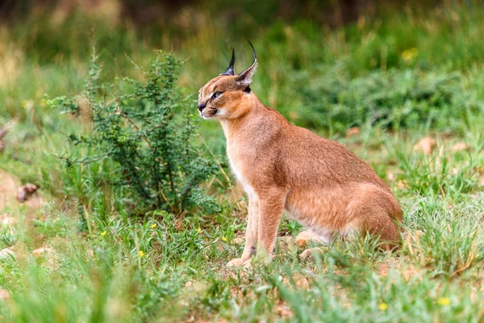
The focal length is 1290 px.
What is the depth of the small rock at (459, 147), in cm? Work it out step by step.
Endpoints: (450, 149), (468, 145)
True size ≈ 20.2 cm
Apparent size = √((468 - 450)² + (149 - 145)²) = 18 px
Depth = focal length · true size / apparent size = 1290 · 20.2 / 18 = 1447.7 cm
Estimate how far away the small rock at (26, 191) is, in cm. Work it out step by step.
Endpoints: (18, 201), (36, 184)
True size ≈ 23.5 cm
Apparent size = √((36 - 18)² + (201 - 184)²) = 25 px
Depth = focal length · true size / apparent size = 1290 · 23.5 / 25 = 1212.6 cm
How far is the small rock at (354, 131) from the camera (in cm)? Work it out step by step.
Endpoints: (346, 132), (360, 129)
True size ≈ 17.5 cm
Apparent size = √((360 - 346)² + (132 - 129)²) = 14 px
Depth = focal length · true size / apparent size = 1290 · 17.5 / 14 = 1612.5 cm
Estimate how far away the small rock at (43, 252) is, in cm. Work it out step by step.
Endpoints: (32, 253), (53, 249)
True size ≈ 16.2 cm
Apparent size = √((53 - 32)² + (253 - 249)²) = 21 px
Depth = focal length · true size / apparent size = 1290 · 16.2 / 21 = 995.1 cm
